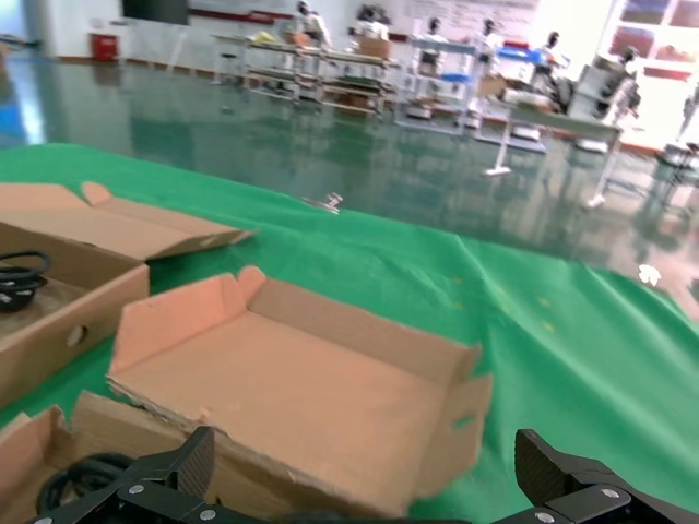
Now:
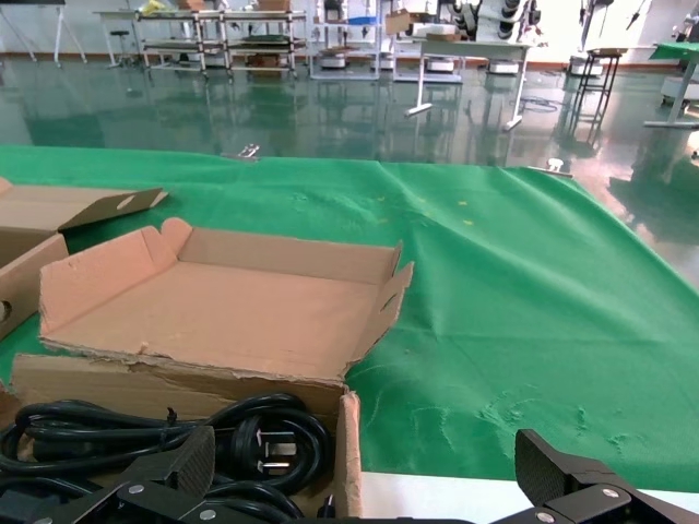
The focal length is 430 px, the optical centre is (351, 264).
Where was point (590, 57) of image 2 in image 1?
[688, 149]
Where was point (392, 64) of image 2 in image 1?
[477, 123]
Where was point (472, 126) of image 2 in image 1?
[548, 197]
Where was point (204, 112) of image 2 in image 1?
[287, 139]
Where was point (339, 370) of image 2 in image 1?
[401, 499]
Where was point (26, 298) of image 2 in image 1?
[102, 326]
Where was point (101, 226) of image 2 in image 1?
[181, 257]
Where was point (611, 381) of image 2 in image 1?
out of view
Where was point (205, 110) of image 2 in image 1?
[289, 137]
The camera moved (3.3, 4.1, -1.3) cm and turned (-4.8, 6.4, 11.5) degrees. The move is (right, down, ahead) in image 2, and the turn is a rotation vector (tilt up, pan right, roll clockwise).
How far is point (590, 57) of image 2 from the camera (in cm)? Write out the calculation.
In image 1: (688, 149)
Lens distortion: small
With the camera's turn undone = (688, 149) rotated by (4.8, -6.4, -11.5) degrees = (595, 61)
Shift in x = 595 − 590 = 5 px, too small to triangulate
Depth by eye ≈ 325.5 cm
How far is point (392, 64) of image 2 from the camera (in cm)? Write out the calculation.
In image 1: (477, 123)
Lens distortion: small
With the camera's turn undone = (477, 123) rotated by (4.8, -6.4, -11.5) degrees = (396, 68)
Shift in x = 396 − 392 = 4 px, too small to triangulate
Depth by eye ≈ 399.8 cm
